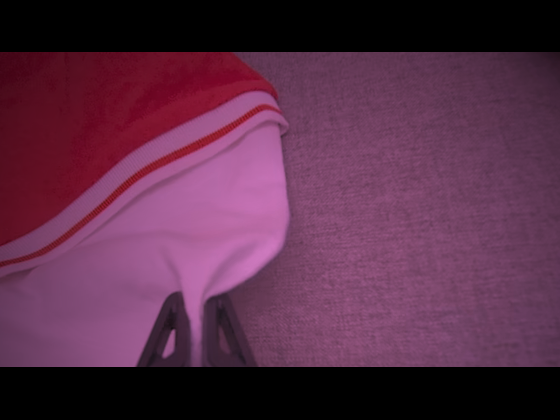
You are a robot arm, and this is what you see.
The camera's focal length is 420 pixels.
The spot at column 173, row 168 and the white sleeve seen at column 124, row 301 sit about 5.4 centimetres from each other.
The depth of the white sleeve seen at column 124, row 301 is 10.9 centimetres.
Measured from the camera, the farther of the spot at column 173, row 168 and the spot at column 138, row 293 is the spot at column 173, row 168.
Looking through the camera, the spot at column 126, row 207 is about 14.3 centimetres away.
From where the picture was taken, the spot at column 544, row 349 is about 12.4 centimetres away.
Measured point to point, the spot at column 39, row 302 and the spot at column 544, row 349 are 14.8 centimetres apart.
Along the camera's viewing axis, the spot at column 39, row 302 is 12.2 centimetres out.
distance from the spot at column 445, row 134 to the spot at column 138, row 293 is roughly 11.8 centimetres
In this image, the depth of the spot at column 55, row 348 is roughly 11.8 centimetres.
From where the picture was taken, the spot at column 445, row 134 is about 15.9 centimetres away.
